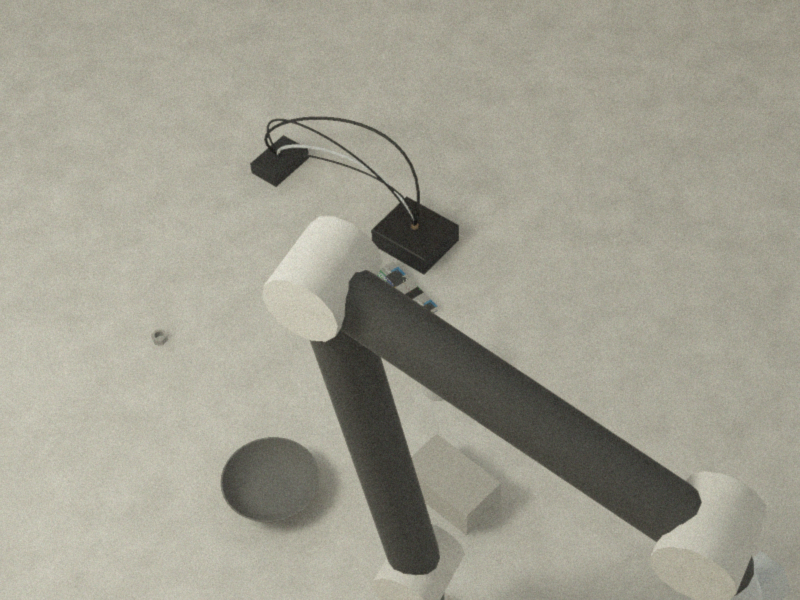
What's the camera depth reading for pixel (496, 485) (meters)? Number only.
2.20
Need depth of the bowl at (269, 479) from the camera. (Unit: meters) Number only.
2.29
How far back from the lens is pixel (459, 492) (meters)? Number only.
2.20
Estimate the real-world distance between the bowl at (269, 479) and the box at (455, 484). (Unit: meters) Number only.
0.31
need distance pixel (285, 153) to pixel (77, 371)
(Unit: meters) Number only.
0.58
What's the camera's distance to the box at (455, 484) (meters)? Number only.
2.20
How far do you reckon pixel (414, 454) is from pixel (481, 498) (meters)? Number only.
0.13
